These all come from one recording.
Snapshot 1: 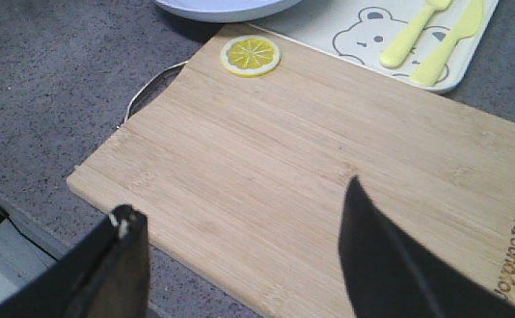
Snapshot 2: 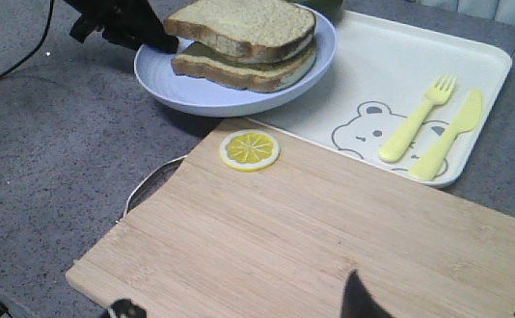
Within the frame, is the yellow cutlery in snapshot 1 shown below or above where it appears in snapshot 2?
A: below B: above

B

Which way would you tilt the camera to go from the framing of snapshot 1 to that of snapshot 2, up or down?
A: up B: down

A

